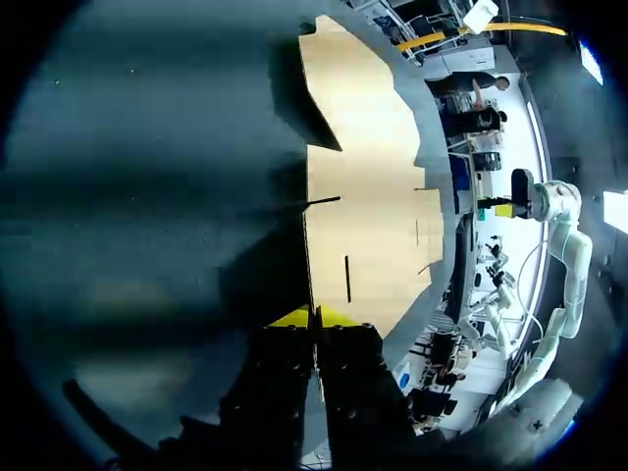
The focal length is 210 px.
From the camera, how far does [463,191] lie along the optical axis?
135.81 inches

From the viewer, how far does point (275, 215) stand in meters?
0.128

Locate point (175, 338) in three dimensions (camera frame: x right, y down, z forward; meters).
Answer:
(-0.075, 0.058, 0.081)

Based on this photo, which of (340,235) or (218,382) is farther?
(340,235)

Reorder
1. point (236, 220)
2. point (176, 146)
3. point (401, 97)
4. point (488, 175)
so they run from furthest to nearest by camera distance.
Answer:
point (488, 175)
point (401, 97)
point (236, 220)
point (176, 146)

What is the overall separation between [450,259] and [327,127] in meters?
0.614

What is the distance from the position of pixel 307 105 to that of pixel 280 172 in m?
0.067

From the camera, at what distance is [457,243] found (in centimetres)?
109.5

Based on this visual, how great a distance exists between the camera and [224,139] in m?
0.103

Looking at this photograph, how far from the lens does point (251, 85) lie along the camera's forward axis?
0.365 feet

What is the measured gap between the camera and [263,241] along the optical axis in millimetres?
123

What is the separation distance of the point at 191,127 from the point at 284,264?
4.02 inches

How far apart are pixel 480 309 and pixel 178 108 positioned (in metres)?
2.351

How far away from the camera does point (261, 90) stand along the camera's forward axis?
117 mm

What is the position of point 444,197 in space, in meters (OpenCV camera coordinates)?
(0.351, -0.089, 0.481)

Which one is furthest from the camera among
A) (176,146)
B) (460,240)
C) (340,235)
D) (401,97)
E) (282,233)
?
(460,240)

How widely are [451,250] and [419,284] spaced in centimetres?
36.1

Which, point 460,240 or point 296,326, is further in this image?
point 460,240

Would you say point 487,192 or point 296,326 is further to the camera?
point 487,192

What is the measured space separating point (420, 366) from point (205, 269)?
5035mm

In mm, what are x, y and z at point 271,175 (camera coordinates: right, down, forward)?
(-28, -35, 126)

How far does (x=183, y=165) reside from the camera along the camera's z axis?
0.088 meters

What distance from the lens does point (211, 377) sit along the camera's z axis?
92mm
